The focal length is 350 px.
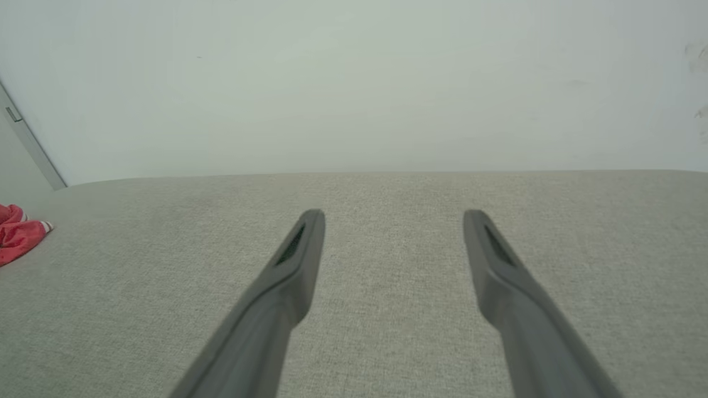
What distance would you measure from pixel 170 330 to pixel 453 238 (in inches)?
9.77

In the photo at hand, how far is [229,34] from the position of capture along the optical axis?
623 mm

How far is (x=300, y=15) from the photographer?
1.879ft

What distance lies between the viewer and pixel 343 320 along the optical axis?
0.851ft

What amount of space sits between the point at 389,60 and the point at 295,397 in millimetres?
506

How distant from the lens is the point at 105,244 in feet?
1.356

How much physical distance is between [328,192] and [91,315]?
0.259 m

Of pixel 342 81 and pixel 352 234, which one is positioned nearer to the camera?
pixel 352 234

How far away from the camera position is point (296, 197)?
441 mm

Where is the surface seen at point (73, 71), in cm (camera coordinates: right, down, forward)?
(-58.8, -26.8, 76.2)

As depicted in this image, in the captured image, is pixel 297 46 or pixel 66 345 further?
pixel 297 46

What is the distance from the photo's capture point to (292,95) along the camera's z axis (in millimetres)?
648

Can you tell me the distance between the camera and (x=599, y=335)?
8.29 inches

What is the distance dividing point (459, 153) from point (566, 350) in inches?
23.21

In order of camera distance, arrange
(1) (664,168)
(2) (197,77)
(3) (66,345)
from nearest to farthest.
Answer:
(3) (66,345) < (1) (664,168) < (2) (197,77)

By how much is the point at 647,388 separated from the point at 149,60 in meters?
0.853

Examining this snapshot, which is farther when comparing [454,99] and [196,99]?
[196,99]

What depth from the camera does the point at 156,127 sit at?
2.560ft

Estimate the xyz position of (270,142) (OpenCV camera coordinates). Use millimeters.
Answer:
(-166, -114, 715)

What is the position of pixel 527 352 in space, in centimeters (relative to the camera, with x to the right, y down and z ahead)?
(3.3, 2.9, 6.3)

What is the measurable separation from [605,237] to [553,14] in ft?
1.174

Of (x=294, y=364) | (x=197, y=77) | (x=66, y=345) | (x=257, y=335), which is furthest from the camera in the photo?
(x=197, y=77)

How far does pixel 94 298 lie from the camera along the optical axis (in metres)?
0.331
